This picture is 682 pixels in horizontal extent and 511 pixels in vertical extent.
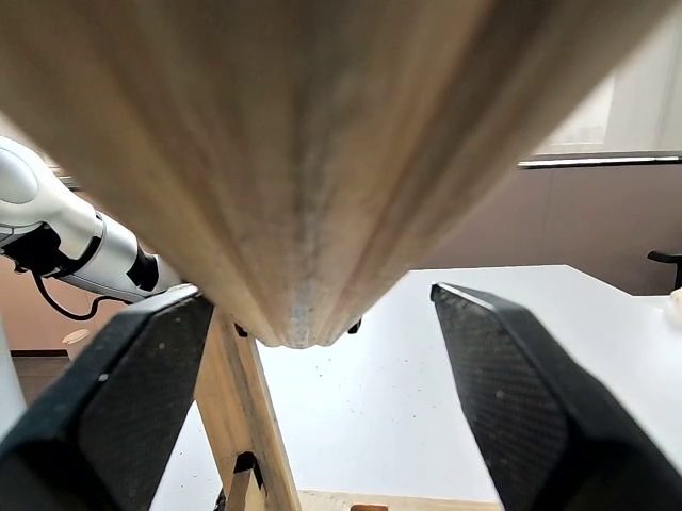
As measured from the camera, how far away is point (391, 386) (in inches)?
16.47

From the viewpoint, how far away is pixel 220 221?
0.06 m

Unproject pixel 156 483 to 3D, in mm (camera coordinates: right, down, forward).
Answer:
(-40, 47, 72)

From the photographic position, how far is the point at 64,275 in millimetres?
295

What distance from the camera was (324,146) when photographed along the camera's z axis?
4.1cm

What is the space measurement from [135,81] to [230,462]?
190mm

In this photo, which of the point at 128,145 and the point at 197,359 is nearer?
the point at 128,145

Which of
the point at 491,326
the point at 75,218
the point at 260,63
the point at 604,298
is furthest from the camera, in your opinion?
the point at 604,298

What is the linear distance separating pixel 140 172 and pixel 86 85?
1.2cm

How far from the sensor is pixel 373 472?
310mm

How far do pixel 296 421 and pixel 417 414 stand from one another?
0.457 ft

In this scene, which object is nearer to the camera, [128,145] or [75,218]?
[128,145]

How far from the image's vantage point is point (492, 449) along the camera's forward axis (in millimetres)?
71

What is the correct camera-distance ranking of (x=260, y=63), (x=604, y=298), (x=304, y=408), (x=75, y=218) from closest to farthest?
1. (x=260, y=63)
2. (x=75, y=218)
3. (x=304, y=408)
4. (x=604, y=298)

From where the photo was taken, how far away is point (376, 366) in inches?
18.04

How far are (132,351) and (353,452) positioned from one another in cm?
32.1

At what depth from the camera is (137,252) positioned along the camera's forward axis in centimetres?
34.8

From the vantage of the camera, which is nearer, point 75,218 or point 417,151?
point 417,151

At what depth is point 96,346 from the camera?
0.206ft

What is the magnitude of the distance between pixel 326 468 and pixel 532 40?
35.4 centimetres

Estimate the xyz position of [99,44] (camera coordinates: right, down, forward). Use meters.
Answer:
(-0.025, -0.024, 0.034)

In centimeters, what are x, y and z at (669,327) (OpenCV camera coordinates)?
(54.0, 8.7, 51.6)
